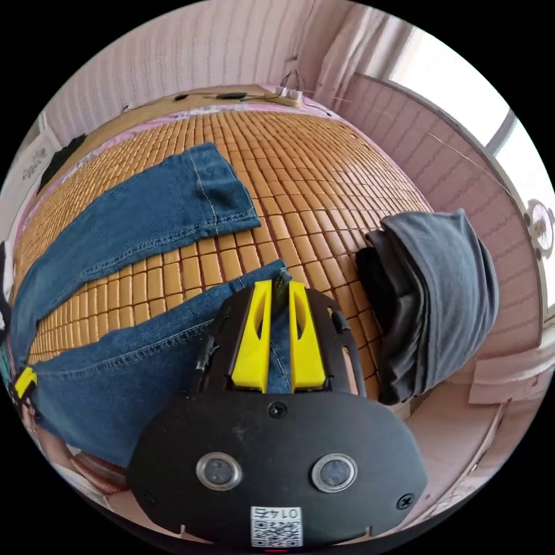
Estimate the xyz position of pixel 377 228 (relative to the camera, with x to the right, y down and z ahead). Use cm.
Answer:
(18.2, -9.9, 25.1)

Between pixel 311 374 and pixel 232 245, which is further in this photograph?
pixel 232 245

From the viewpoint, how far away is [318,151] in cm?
31.4

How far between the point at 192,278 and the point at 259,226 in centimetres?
10.6

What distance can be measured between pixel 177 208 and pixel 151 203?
0.061 metres

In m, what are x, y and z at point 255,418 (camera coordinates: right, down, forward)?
(-0.007, 0.043, 0.041)

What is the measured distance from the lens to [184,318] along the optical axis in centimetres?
14.9

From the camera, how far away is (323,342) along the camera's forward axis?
0.072 m

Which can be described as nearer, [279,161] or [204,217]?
[204,217]

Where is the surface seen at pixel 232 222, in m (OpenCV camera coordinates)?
(-0.056, -0.075, 0.191)

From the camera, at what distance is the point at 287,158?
27.7 cm

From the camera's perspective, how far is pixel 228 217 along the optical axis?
0.630 feet

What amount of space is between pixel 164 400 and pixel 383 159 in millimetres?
785

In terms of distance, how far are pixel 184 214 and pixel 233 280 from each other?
122 mm

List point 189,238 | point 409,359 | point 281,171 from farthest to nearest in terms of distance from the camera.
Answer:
point 281,171
point 189,238
point 409,359

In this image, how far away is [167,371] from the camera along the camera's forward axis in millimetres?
128

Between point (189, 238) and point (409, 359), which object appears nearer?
point (409, 359)

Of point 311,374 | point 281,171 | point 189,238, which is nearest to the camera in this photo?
point 311,374

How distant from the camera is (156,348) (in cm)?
13.3

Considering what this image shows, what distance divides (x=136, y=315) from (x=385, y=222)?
335 millimetres

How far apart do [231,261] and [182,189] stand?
0.157 m

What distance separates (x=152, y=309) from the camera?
6.01 inches

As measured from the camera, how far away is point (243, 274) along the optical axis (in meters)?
0.183
